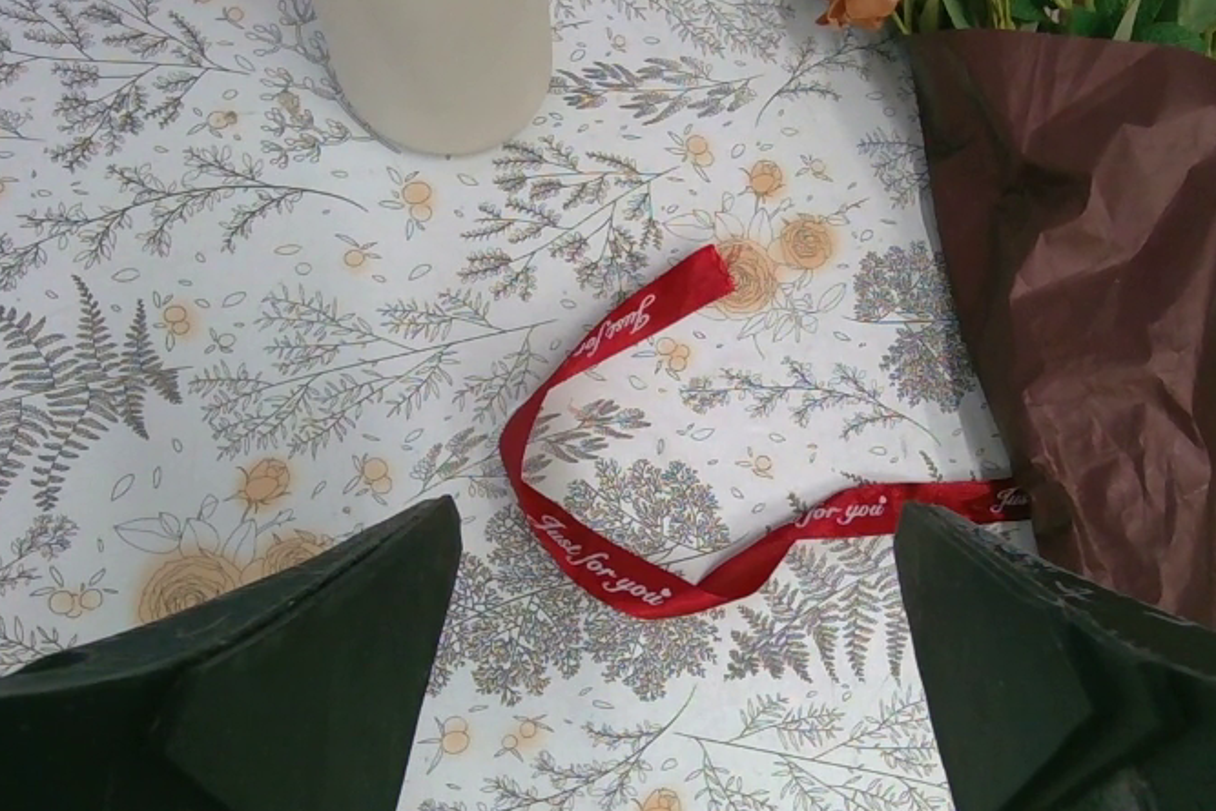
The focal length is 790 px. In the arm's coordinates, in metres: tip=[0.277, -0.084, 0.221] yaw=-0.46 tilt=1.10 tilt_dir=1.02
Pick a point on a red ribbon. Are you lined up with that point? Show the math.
Red ribbon: at (611, 571)
Where the gripper would land if it went straight down: (599, 565)
Offset right in the picture ≈ 0.005 m
Offset up in the picture ≈ -0.003 m
Picture right, in the arm's axes = (cos(yaw), sin(yaw)) = (cos(-0.46), sin(-0.46)) = (0.896, -0.444)
Picture up, in the arm's axes = (-sin(yaw), cos(yaw)) = (0.444, 0.896)
Move = offset right * picture right + offset up * picture up = 0.005 * (0.896, -0.444) + (-0.003) * (0.444, 0.896) = (0.003, -0.005) m
New position = tip + move = (0.277, -0.084) + (0.003, -0.005) = (0.280, -0.089) m
Distance to move = sqrt(0.003^2 + (-0.005)^2) = 0.006 m
Lined up (within 0.02 m)? 0.006 < 0.02, so yes
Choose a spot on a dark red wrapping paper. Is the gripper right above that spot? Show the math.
Dark red wrapping paper: at (1100, 146)
Where the gripper would land if it went straight down: (599, 565)
Offset right in the picture ≈ 0.205 m
Offset up in the picture ≈ 0.178 m
Picture right, in the arm's axes = (cos(yaw), sin(yaw)) = (cos(-0.46), sin(-0.46)) = (0.896, -0.444)
Picture up, in the arm's axes = (-sin(yaw), cos(yaw)) = (0.444, 0.896)
Move = offset right * picture right + offset up * picture up = 0.205 * (0.896, -0.444) + 0.178 * (0.444, 0.896) = (0.263, 0.068) m
New position = tip + move = (0.277, -0.084) + (0.263, 0.068) = (0.540, -0.016) m
Distance to move = sqrt(0.263^2 + 0.068^2) = 0.272 m
Lined up (within 0.02 m)? 0.272 >= 0.02, so no
